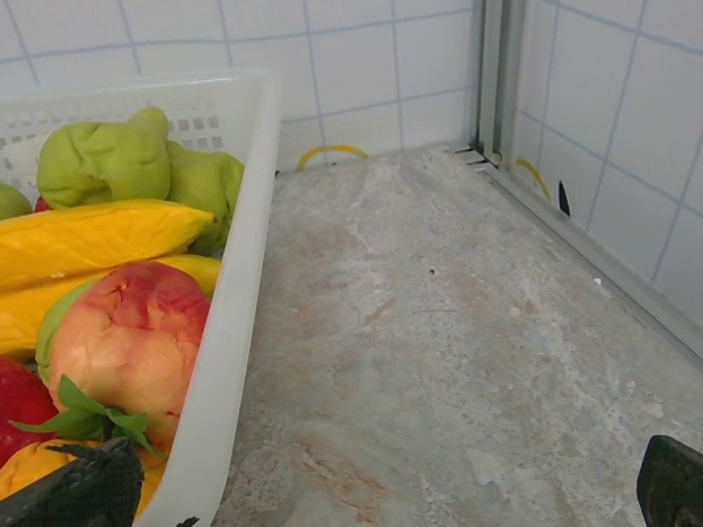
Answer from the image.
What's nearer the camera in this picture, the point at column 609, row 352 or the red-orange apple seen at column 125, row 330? The red-orange apple seen at column 125, row 330.
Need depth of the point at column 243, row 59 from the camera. 443 millimetres.
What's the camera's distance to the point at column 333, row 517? 203 millimetres.
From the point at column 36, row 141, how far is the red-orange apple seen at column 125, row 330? 269 millimetres.
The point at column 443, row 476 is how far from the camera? 213 millimetres.
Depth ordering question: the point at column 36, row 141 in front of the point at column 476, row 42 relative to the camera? Yes.
